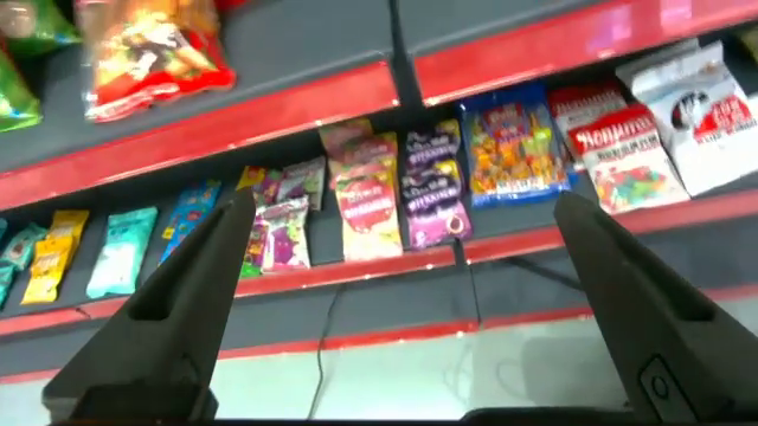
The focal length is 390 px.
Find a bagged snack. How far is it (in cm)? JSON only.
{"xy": [130, 225], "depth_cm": 87.1}
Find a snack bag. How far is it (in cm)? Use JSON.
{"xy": [151, 39], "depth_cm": 37.4}
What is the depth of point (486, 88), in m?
0.328
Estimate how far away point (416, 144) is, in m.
0.772
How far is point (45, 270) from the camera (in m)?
0.916
